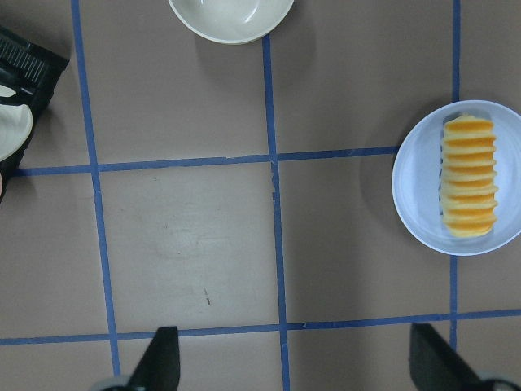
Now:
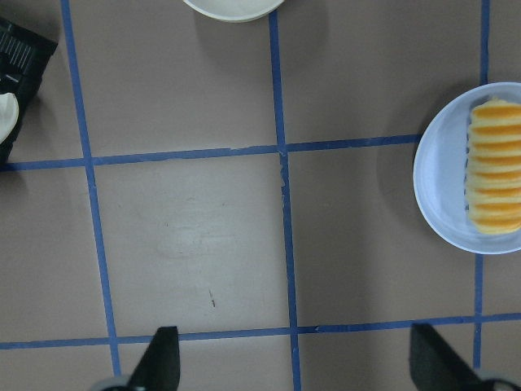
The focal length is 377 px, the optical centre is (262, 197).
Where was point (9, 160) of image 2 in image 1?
[20, 166]
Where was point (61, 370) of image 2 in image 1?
[63, 365]
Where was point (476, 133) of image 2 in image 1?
[448, 146]
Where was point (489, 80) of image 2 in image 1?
[460, 97]
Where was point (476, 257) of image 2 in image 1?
[451, 258]
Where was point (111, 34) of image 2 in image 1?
[118, 52]
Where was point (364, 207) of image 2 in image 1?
[348, 212]
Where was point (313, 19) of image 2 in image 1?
[301, 42]
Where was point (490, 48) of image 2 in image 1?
[461, 69]
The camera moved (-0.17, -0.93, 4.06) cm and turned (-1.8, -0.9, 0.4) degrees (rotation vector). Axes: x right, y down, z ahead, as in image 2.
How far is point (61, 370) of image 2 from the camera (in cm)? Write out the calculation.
In image 1: (63, 365)
Lens distortion: small
Without the rotation = (63, 365) rotated by (1.8, 0.9, -0.4) degrees = (74, 351)
Shift in y = 351 - 370 = -19 px
Pixels from centre = 351 - 197 = 154 px
Depth = (focal length * move down - pixels from centre * move ahead) / shift = (377 * (-0.93) - 154 * 4.06) / (-19) = (-350.61 - 625.24) / (-19) = -975.85 / (-19) = 51.4 cm
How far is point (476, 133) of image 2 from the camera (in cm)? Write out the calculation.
In image 1: (448, 146)
Lens distortion: small
Without the rotation = (448, 146) rotated by (1.8, 0.9, -0.4) degrees = (456, 132)
Shift in x = 456 - 476 = -20 px
Pixels from centre = 456 - 262 = 194 px
Depth = (focal length * move right - pixels from centre * move ahead) / shift = (377 * (-0.17) - 194 * 4.06) / (-20) = (-64.09 - 787.64) / (-20) = -851.73 / (-20) = 42.6 cm
